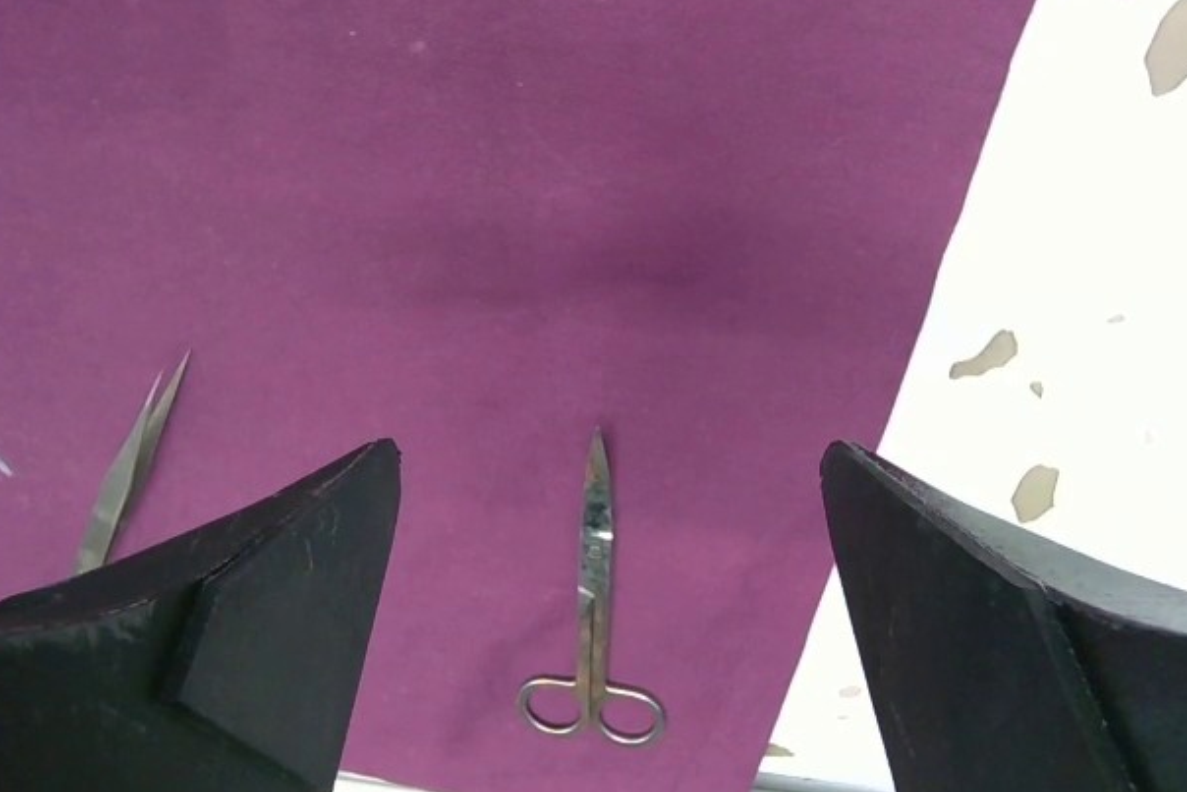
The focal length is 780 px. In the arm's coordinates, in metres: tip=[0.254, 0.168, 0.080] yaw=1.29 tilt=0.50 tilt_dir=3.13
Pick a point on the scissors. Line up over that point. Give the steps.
Scissors: at (590, 688)
Spot straight below the gripper: (649, 337)
Offset right in the picture: about -0.020 m
Offset up in the picture: about -0.136 m
Picture right, in the arm's axes = (cos(yaw), sin(yaw)) = (cos(1.29), sin(1.29)) = (0.277, 0.961)
Picture up, in the arm's axes = (-sin(yaw), cos(yaw)) = (-0.961, 0.277)
Move = offset right * picture right + offset up * picture up = -0.020 * (0.277, 0.961) + (-0.136) * (-0.961, 0.277) = (0.125, -0.057) m
Goal = tip + move = (0.254, 0.168) + (0.125, -0.057) = (0.379, 0.111) m
Length of the move = sqrt(0.125^2 + (-0.057)^2) = 0.137 m
Lined up already (within 0.02 m)? 0.137 >= 0.02, so no
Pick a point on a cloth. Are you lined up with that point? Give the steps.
Cloth: at (476, 173)
Spot straight below the gripper: (649, 337)
Offset right in the picture: about -0.045 m
Offset up in the picture: about 0.044 m
Picture right, in the arm's axes = (cos(yaw), sin(yaw)) = (cos(1.29), sin(1.29)) = (0.277, 0.961)
Picture up, in the arm's axes = (-sin(yaw), cos(yaw)) = (-0.961, 0.277)
Move = offset right * picture right + offset up * picture up = -0.045 * (0.277, 0.961) + 0.044 * (-0.961, 0.277) = (-0.055, -0.031) m
Goal = tip + move = (0.254, 0.168) + (-0.055, -0.031) = (0.199, 0.137) m
Length of the move = sqrt((-0.055)^2 + (-0.031)^2) = 0.063 m
Lined up (within 0.02 m)? 0.063 >= 0.02, so no
